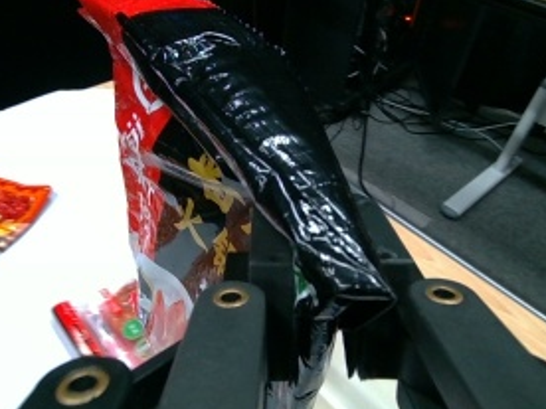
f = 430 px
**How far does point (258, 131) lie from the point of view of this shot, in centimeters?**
8.7 centimeters.

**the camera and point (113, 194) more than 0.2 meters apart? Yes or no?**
Yes.

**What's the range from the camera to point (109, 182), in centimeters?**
49.3 centimeters.

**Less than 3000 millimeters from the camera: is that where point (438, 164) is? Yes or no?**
Yes.

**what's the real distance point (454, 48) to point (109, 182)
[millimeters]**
1459 millimeters.

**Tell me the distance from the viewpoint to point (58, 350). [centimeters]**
35.1 centimeters.

